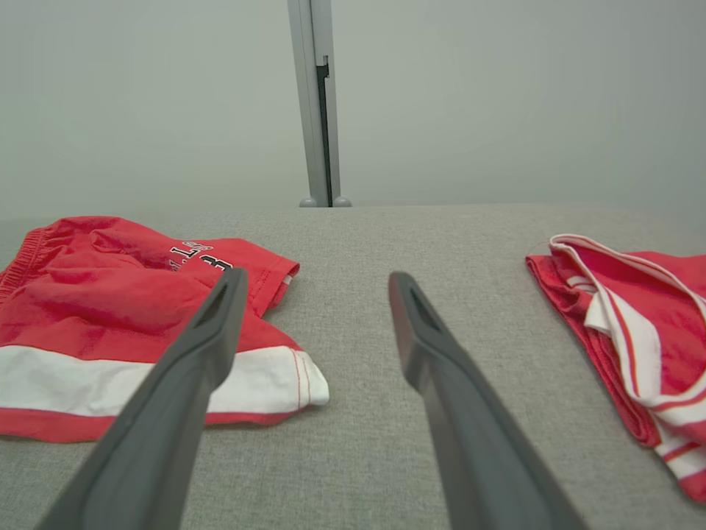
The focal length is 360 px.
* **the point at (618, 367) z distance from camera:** 220 mm
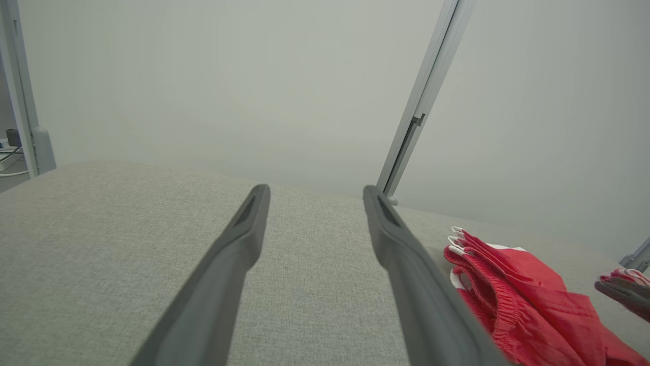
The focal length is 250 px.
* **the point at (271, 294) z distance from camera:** 229 mm
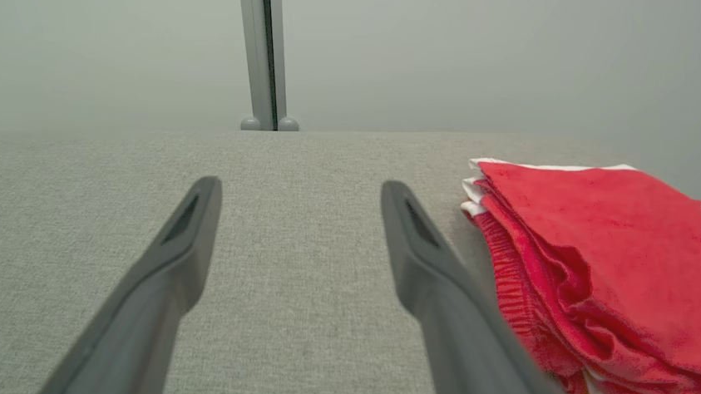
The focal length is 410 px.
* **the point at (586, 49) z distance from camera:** 663 mm
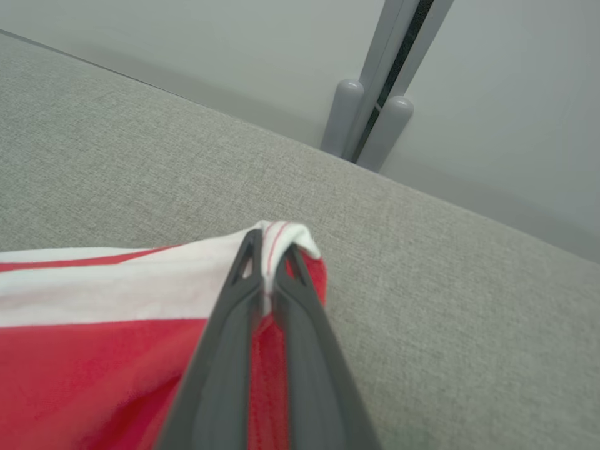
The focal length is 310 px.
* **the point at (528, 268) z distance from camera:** 206 mm
